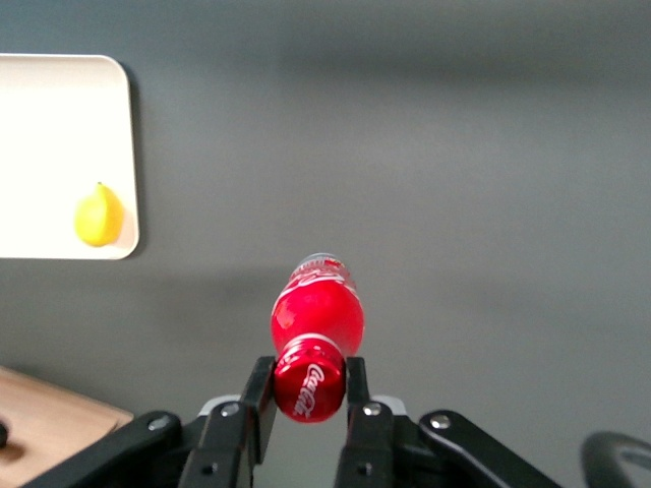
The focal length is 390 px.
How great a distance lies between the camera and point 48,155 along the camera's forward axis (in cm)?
53.8

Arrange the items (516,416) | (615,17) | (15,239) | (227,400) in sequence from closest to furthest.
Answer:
1. (227,400)
2. (615,17)
3. (15,239)
4. (516,416)

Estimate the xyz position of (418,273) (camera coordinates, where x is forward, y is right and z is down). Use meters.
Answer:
(0.569, 0.128, 0.043)

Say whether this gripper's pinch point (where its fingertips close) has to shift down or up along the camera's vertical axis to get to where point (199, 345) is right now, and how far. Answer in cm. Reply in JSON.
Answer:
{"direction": "down", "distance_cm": 9.7}

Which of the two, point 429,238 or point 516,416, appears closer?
point 429,238

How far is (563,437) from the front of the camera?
24.10 inches

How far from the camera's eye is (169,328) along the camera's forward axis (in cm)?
57.9

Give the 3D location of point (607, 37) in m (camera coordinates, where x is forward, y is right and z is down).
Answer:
(0.522, 0.373, -0.279)

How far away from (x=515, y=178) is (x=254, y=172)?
365 mm

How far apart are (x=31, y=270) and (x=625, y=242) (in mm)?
865

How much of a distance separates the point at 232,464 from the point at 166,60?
560 millimetres

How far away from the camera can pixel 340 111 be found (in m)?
0.534

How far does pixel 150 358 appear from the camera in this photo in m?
0.586

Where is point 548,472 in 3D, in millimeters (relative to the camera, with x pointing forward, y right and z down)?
(621, 350, 365)

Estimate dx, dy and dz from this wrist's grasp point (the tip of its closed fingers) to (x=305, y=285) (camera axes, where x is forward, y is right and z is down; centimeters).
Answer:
(4.7, -0.3, -3.2)

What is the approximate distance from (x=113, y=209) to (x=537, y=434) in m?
0.714

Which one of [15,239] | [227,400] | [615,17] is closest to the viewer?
[227,400]

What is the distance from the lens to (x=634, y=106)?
53.5 centimetres

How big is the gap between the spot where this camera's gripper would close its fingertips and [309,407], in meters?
0.016

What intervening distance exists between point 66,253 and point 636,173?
0.822 meters

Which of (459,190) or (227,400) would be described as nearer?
(227,400)

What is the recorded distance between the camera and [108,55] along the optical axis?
1.706ft

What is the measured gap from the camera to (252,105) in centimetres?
53.2

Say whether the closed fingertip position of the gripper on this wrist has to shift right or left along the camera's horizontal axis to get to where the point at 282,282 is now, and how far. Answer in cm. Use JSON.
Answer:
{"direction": "left", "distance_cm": 6.0}

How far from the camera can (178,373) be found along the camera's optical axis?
1.935 ft

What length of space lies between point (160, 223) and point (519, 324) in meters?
0.546
